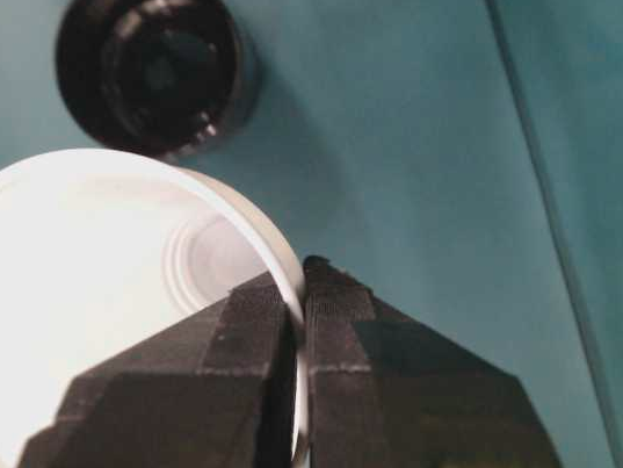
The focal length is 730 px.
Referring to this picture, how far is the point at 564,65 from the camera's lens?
0.33 m

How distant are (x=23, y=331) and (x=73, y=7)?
0.18m

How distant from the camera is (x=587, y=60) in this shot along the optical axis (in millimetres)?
332

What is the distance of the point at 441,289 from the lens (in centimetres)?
34.7

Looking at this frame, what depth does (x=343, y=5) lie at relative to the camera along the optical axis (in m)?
0.34

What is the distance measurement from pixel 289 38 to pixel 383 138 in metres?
0.06

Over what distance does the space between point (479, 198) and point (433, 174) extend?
0.080 feet

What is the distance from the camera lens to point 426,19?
0.34 metres

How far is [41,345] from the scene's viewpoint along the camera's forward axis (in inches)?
5.87

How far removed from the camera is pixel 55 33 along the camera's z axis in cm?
34.9

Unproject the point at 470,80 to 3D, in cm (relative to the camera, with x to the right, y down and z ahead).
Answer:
(7.3, -7.1, 33.6)

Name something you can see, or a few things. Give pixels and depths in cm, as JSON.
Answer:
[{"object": "paper cup", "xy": [96, 306], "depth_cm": 15.7}]

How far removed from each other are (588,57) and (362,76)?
104 mm

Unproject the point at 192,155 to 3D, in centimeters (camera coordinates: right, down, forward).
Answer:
(-5.6, -3.7, 34.4)

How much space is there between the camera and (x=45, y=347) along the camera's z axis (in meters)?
0.15
